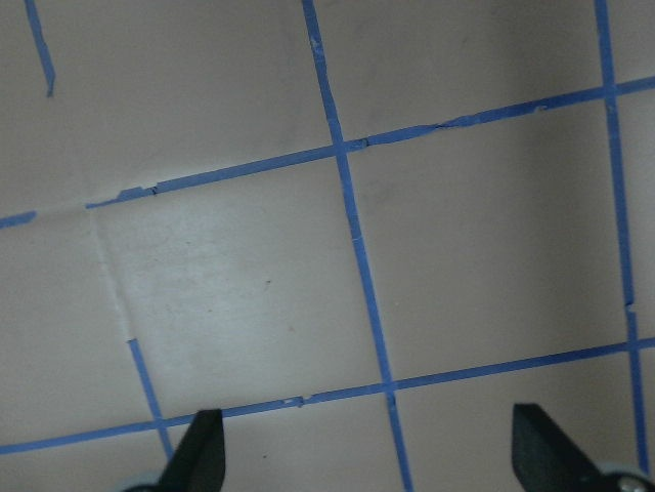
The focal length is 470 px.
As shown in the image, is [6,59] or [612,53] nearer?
[612,53]

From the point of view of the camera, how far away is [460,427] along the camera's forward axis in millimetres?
483

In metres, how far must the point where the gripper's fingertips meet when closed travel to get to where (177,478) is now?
0.07

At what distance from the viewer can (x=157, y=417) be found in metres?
0.50

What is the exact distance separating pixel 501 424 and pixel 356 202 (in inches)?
10.65

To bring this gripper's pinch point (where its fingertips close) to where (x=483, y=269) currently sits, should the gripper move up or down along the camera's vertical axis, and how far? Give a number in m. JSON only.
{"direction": "up", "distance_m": 0.036}

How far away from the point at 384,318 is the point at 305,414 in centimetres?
13.3

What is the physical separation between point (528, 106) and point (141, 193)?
36.0 centimetres

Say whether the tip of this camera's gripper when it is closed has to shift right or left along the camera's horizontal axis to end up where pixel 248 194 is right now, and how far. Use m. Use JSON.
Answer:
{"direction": "left", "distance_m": 0.090}

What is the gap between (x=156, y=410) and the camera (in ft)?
1.63

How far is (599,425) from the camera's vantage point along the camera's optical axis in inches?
18.63

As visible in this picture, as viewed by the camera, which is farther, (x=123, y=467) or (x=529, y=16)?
(x=123, y=467)

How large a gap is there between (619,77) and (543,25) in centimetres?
7.9

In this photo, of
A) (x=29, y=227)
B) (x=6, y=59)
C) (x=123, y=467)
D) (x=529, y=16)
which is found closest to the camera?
(x=529, y=16)

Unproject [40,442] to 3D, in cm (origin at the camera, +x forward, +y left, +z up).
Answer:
(51.3, 32.0, -21.7)

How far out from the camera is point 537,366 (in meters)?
0.46

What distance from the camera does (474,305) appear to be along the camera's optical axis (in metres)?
0.45

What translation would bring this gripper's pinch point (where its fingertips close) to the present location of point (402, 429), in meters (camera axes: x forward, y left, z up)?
(0.327, -0.060, -0.132)

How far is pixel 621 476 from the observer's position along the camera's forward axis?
105 millimetres

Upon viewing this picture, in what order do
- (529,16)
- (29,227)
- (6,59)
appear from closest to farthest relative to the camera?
(529,16)
(6,59)
(29,227)

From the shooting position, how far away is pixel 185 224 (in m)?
0.45

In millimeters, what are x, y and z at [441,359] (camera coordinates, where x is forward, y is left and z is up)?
(467, -107, -115)

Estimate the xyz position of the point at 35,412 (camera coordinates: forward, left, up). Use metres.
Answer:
(0.505, 0.320, -0.182)

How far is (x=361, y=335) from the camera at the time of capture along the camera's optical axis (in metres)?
0.47

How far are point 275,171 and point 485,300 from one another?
0.23 metres

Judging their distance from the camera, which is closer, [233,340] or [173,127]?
[173,127]

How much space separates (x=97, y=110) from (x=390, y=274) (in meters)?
0.31
